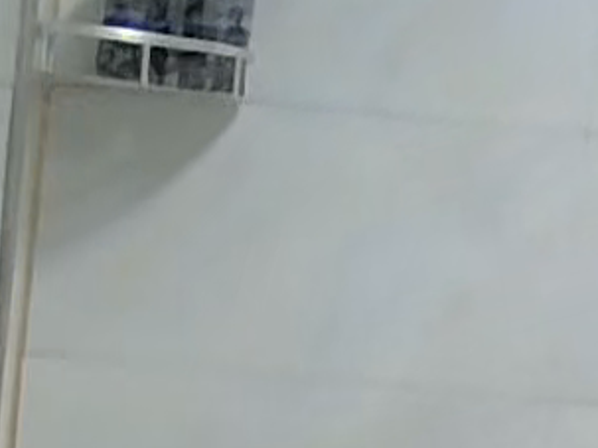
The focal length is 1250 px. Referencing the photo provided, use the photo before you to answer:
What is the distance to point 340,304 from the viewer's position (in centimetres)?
143.7

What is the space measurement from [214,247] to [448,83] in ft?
1.038

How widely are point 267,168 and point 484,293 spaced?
0.286 m

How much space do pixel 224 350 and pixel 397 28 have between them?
1.345 ft

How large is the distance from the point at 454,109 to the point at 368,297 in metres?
0.233

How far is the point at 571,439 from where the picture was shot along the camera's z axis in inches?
59.24

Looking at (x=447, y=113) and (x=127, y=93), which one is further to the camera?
(x=447, y=113)

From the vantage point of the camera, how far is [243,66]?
1.341 meters

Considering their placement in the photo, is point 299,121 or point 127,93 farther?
point 299,121

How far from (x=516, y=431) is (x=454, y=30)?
0.475 metres

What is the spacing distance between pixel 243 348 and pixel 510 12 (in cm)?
47.4

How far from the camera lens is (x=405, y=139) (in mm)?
1415

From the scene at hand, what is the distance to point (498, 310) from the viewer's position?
4.793 ft

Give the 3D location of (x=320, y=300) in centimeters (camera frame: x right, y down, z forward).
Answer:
(2.4, 8.7, 143.4)

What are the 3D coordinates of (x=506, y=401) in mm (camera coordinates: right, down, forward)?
(239, 206, 1491)

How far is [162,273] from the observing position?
54.31 inches

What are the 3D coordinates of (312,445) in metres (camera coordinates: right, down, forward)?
(0.015, 0.257, 1.468)

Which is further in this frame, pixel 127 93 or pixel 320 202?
pixel 320 202

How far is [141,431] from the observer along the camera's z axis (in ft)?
4.615

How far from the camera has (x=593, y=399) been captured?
1502 millimetres

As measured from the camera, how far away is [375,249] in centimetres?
143.2
